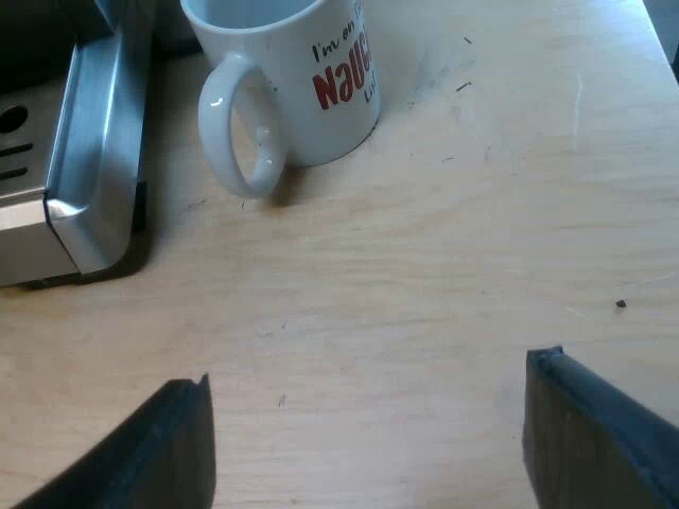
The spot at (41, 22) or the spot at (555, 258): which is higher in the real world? The spot at (41, 22).
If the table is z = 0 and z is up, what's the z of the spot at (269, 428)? ~0.0 centimetres.
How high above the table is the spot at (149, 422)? ~19.0 centimetres.
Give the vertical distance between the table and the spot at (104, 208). ~4.1 centimetres.
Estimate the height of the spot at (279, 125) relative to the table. ~3.9 centimetres.
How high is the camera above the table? ~27.2 centimetres.
